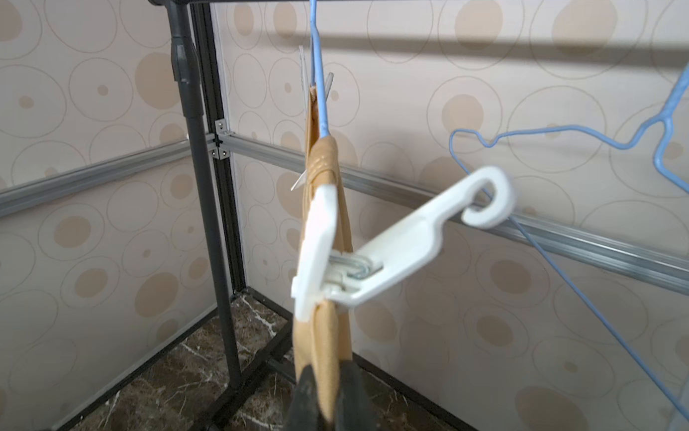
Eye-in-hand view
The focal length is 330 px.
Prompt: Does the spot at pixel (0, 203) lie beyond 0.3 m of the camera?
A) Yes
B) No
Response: A

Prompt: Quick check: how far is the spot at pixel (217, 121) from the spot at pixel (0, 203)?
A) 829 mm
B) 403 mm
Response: B

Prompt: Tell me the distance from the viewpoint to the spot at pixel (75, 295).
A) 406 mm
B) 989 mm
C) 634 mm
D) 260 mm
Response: C

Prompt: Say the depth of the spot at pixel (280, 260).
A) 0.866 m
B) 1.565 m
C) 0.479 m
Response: A

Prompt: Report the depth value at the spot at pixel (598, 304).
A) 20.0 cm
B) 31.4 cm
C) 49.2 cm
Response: C

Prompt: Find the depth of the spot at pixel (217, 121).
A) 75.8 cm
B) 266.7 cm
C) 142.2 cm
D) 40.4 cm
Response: A

